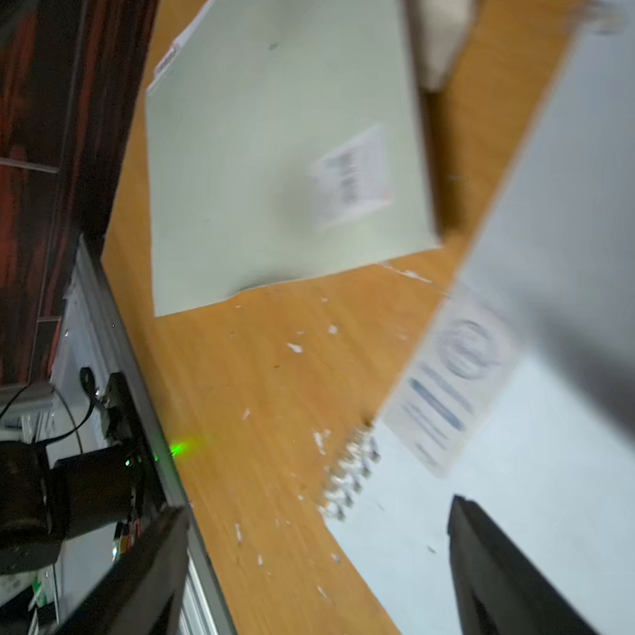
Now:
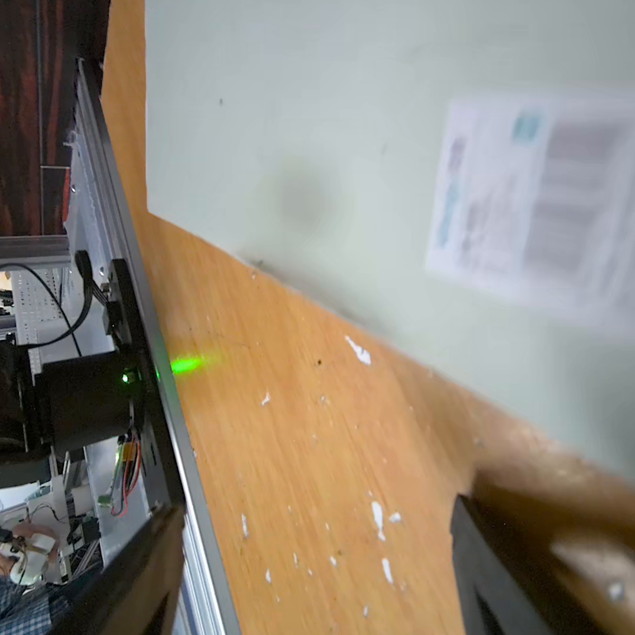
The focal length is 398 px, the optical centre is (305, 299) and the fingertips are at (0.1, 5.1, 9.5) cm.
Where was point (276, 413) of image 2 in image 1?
[254, 418]
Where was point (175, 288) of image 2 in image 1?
[172, 375]
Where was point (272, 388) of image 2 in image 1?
[249, 403]
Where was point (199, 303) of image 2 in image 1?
[192, 375]
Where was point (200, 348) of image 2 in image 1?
[194, 409]
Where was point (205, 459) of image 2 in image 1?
[202, 502]
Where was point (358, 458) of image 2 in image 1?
[304, 412]
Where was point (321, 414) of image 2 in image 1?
[281, 400]
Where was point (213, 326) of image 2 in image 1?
[205, 384]
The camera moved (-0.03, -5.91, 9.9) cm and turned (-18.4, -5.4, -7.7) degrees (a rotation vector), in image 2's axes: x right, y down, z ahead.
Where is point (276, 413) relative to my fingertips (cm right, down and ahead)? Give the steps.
Same point in image 1: (254, 418)
Lens distortion: small
Without the rotation = (254, 418) rotated by (18.4, 5.4, 7.7) degrees = (287, 282)
Parallax in y = 282 - 413 = -131 px
Pixels from centre = 282 - 299 = -17 px
Depth = (focal length * move down - pixels from centre * move ahead) / parallax = (398 * (-5.91) - (-17) * 9.9) / (-131) = (-2352.18 - (-168.3)) / (-131) = -2183.88 / (-131) = 16.7 cm
Right of the camera: about -1.2 cm
Down from the camera: about 4.4 cm
Offset = (right, down, depth) - fingertips = (-1.2, 4.4, 16.7) - (0.1, 5.1, 9.5) = (-1.3, -0.7, 7.2) cm
Between the fingers? no
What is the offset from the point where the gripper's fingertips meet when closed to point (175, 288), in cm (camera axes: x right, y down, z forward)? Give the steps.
Same point in image 1: (172, 375)
Lens distortion: small, but non-square pixels can throw off triangulation
Estimated depth: about 24.7 cm
Right of the camera = (x - centre x) * depth / focal length = (175 - 305) * 24.7 / 398 = -8.1 cm
Down from the camera = (y - centre y) * depth / focal length = (288 - 299) * 24.7 / 398 = -0.7 cm
Offset = (right, down, depth) - fingertips = (-8.1, -0.7, 24.7) - (0.1, 5.1, 9.5) = (-8.2, -5.8, 15.2) cm
Between the fingers? no
